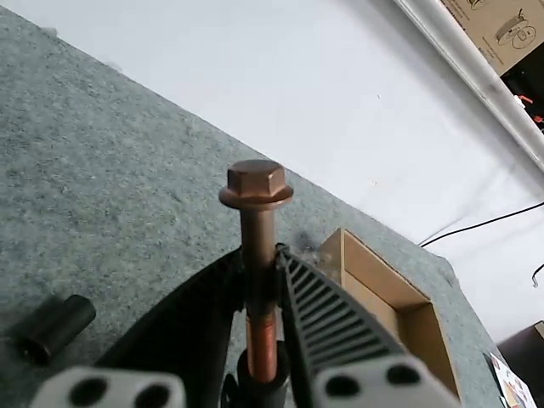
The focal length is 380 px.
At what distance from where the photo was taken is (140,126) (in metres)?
0.360

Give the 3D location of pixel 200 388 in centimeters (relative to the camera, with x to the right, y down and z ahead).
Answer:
(-1.4, 3.5, 7.3)

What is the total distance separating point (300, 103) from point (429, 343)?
1.005 feet

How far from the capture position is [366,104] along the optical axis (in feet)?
1.591

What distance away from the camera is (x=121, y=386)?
68 mm

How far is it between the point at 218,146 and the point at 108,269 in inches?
9.13

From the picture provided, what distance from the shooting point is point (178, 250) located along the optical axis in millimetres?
284

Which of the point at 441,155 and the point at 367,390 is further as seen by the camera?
the point at 441,155

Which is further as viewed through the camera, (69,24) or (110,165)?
(69,24)

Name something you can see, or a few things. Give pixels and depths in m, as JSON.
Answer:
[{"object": "box", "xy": [374, 275], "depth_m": 0.438}, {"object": "copper bolt", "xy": [256, 205], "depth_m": 0.095}]

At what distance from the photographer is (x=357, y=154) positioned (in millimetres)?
538

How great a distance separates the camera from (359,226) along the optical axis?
0.567 metres

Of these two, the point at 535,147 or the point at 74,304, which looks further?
the point at 535,147

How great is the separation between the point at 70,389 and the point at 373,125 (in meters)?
0.494

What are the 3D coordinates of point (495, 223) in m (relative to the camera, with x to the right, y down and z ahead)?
(0.411, 0.035, 0.710)

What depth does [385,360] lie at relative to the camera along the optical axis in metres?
0.073

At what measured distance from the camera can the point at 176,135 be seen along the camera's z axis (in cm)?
39.0

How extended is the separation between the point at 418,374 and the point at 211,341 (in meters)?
0.044
